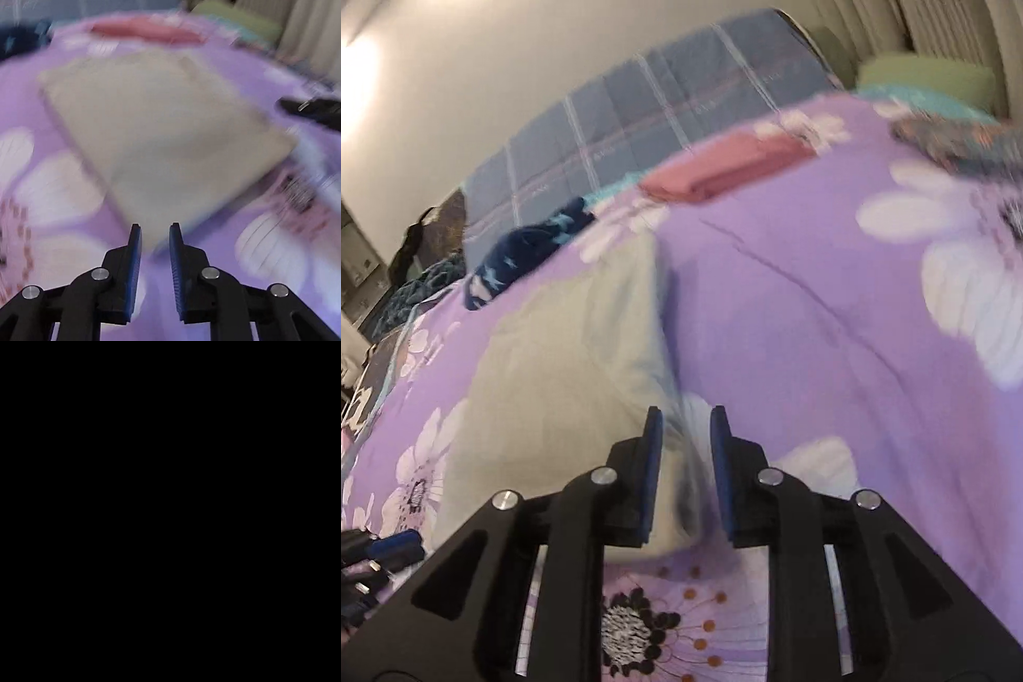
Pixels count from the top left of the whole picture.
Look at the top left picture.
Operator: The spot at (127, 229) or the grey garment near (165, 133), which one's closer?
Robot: spot at (127, 229)
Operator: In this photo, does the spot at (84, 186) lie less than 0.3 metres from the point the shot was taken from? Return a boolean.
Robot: True
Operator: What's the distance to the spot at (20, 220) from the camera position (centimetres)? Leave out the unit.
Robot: 14.6
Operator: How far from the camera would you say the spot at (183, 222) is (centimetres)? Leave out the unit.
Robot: 16.8
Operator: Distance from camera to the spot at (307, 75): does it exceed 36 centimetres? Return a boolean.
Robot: True
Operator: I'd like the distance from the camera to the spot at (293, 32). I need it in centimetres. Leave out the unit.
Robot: 92.5
